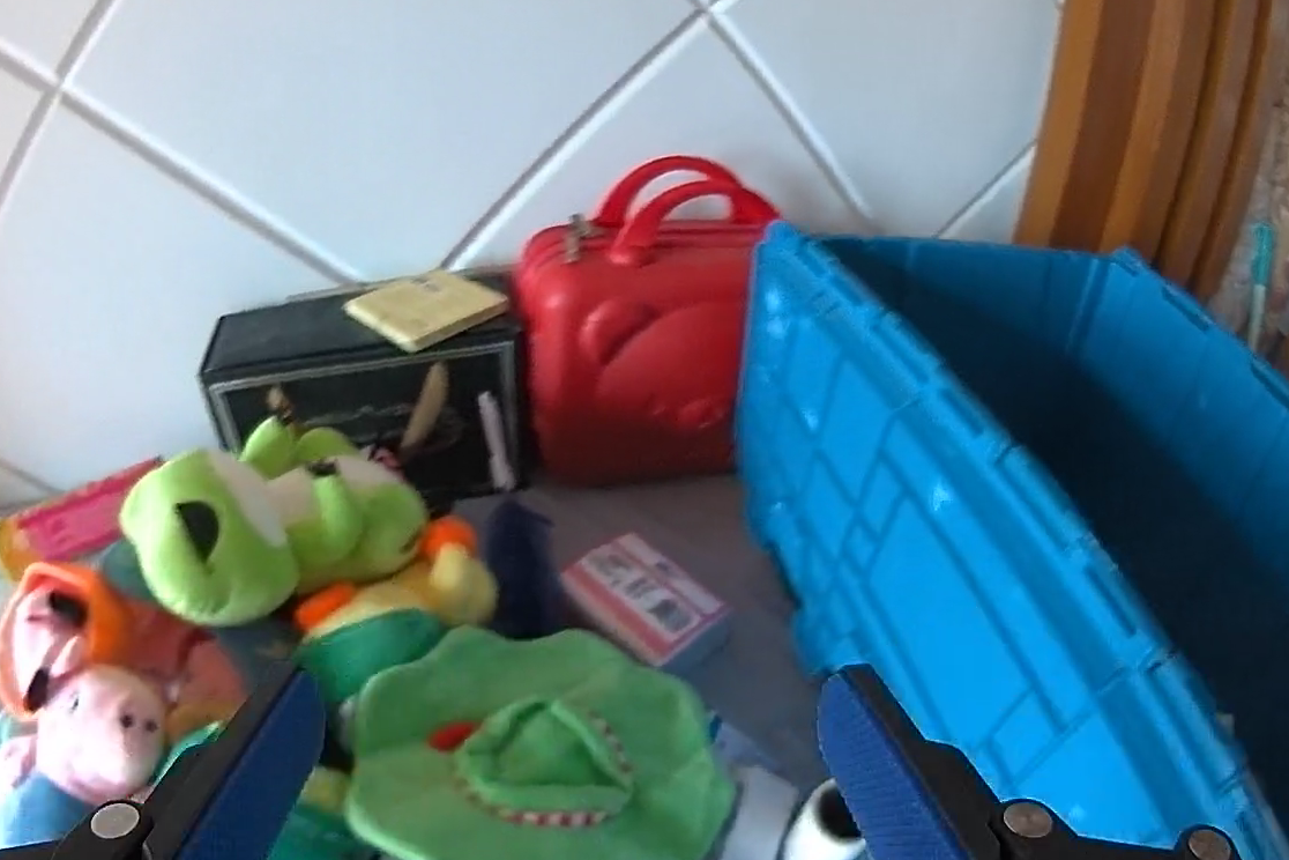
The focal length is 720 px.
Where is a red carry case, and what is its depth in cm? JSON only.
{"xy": [634, 365], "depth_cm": 58.8}
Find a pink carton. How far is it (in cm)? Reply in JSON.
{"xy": [646, 597], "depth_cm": 53.7}
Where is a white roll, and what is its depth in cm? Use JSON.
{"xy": [820, 840], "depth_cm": 35.2}
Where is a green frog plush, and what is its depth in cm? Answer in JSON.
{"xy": [241, 527], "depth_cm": 38.5}
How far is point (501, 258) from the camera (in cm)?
67.1
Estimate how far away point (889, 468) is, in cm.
34.0
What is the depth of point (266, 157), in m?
0.543
